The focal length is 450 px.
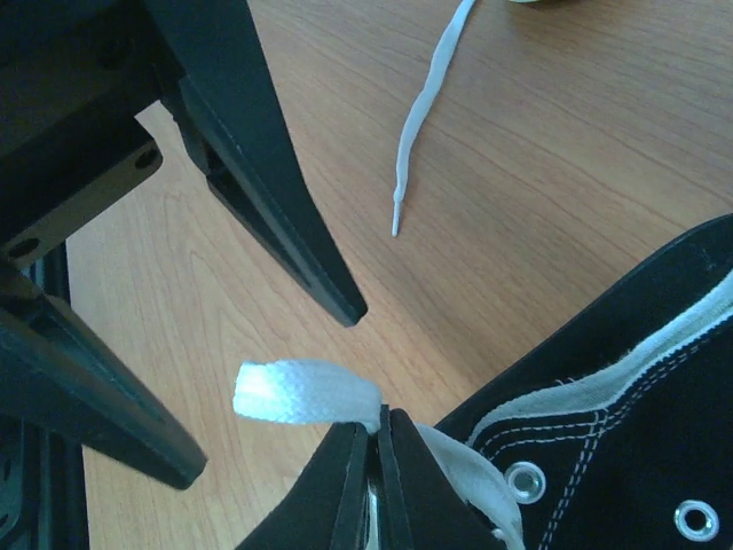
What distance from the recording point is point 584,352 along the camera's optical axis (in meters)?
0.131

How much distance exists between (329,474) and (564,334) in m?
0.104

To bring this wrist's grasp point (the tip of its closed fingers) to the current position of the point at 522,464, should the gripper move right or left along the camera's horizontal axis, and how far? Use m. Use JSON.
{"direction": "right", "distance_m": 0.037}

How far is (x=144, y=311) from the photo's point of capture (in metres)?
0.307

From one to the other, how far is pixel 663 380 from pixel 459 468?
0.057m

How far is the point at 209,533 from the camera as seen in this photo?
0.675 feet

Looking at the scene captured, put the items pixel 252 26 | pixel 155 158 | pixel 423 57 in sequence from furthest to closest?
pixel 423 57 > pixel 155 158 > pixel 252 26

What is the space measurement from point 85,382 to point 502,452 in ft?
0.309

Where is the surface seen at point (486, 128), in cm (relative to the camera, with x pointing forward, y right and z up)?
(22.9, 6.1, 7.5)

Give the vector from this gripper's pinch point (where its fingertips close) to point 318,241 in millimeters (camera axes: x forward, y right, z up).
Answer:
(4, -12, 41)

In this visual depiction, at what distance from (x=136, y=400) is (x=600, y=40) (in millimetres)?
249

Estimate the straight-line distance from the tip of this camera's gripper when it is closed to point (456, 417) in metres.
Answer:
0.060

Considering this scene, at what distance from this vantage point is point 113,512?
0.240 meters

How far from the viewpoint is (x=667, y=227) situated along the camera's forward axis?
166 millimetres

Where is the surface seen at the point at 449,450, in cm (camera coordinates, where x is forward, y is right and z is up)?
(10.8, 2.0, -4.2)

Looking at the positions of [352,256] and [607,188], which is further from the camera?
[352,256]

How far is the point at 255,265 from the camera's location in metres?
0.270

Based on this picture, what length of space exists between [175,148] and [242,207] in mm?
310

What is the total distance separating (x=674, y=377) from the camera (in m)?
0.113

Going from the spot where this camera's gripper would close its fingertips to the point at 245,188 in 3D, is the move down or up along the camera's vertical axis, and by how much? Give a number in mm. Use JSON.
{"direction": "up", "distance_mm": 52}

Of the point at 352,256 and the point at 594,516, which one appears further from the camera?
the point at 352,256

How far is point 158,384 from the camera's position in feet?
0.878

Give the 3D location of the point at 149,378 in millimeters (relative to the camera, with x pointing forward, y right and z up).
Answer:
(274, -134, -64)

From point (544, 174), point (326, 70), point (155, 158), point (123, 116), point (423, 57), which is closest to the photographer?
point (123, 116)

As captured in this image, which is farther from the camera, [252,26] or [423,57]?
[423,57]

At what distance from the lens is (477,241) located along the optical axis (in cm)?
20.4

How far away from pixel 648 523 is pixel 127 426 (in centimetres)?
11.9
